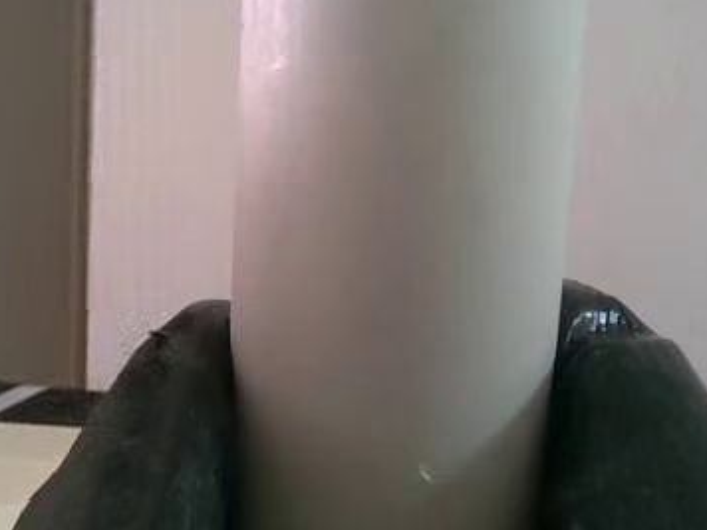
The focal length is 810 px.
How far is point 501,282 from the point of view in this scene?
69 mm

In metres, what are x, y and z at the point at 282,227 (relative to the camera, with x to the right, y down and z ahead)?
(-0.006, -0.003, 0.071)

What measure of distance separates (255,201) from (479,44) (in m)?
0.02

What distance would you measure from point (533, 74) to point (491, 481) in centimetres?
3.6

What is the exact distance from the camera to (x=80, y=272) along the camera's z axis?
30.29 inches

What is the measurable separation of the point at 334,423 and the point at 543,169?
29mm

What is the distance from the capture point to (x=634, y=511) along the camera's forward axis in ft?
0.20

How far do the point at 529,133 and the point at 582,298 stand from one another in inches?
0.82

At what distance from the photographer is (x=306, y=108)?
69 millimetres

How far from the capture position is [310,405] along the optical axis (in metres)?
0.07

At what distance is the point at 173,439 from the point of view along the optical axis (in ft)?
0.22

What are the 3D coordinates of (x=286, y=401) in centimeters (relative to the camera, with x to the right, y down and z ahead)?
(-0.6, 1.2, 7.2)

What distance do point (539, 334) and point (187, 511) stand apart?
34mm

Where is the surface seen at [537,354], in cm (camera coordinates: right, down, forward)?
(1.6, 0.8, 7.3)

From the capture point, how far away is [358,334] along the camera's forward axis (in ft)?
0.22

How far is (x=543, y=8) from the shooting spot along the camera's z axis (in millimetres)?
68

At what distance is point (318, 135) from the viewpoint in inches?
2.68
